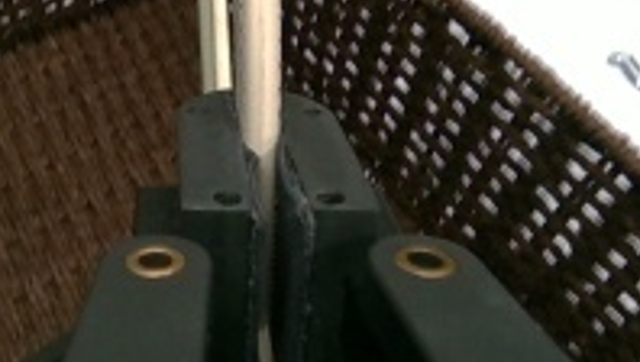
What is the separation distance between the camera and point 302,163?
0.292 ft

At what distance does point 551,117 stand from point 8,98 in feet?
0.789

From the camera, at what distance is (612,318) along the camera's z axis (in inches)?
9.58

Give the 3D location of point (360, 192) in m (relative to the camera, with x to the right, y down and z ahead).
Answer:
(0.004, 0.001, 0.084)

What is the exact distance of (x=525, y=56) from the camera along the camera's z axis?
222 mm

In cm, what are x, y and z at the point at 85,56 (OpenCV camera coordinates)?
(-12.0, -6.4, 34.3)

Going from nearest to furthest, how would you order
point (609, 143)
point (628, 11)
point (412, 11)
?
point (609, 143), point (412, 11), point (628, 11)

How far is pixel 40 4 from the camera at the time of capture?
0.336m

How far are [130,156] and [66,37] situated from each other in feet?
0.278

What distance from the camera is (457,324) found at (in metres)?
0.068

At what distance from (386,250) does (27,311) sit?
0.775 feet

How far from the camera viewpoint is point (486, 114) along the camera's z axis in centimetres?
24.8

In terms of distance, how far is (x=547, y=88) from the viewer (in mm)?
219

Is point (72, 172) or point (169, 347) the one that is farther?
point (72, 172)

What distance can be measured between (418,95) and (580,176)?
0.069 metres

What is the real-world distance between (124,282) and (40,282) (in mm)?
235

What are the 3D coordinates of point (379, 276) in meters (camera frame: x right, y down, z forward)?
(0.006, 0.009, 0.074)

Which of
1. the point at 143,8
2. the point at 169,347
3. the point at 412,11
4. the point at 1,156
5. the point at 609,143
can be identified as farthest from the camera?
the point at 143,8

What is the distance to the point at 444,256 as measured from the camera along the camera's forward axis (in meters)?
0.078

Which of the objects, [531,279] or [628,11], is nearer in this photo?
[531,279]

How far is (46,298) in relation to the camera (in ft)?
0.911

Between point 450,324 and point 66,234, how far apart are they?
0.255 m

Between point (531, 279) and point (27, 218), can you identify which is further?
point (27, 218)
